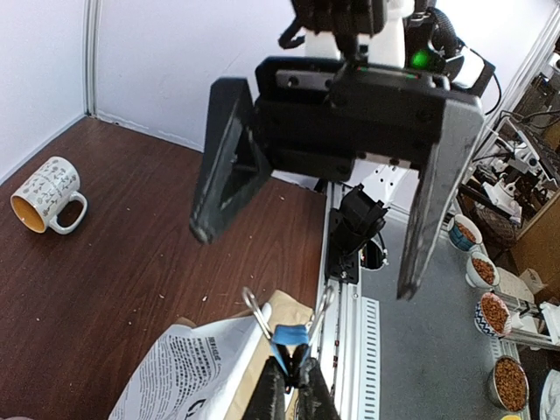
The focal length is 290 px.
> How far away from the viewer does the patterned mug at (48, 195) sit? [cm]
37.6 cm.
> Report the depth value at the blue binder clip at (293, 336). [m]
Looks like 0.087 m.
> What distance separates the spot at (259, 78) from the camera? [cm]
The depth is 14.8 cm.
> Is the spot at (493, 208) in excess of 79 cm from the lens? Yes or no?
yes
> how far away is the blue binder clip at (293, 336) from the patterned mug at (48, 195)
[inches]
19.5 in or so.
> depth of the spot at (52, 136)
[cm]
Looks like 56.5 cm.
